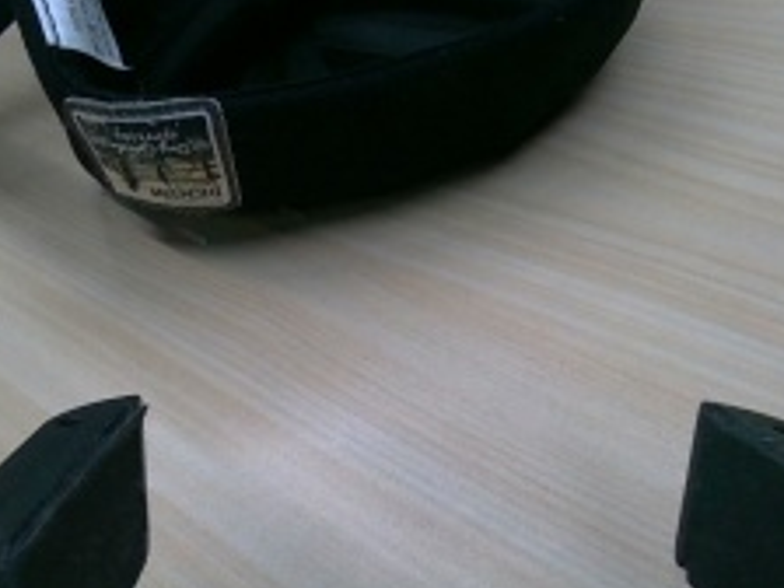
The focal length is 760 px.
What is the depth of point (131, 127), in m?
0.174
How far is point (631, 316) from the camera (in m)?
0.170
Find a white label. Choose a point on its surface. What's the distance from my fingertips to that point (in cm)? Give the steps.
Where the fingertips would meet: at (398, 429), depth ≈ 11.2 cm
White label: at (85, 36), depth ≈ 17.2 cm
Forward = object depth − fingertip depth = 17.2 − 11.2 = 6.0 cm
Right of the fingertips ≈ -6.6 cm
Down from the fingertips ≈ -8.6 cm
Total distance = √(forward² + right² + down²) = √(6.0² + (-6.6)² + (-8.6)²) = 12.4 cm
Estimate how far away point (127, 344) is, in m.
0.186
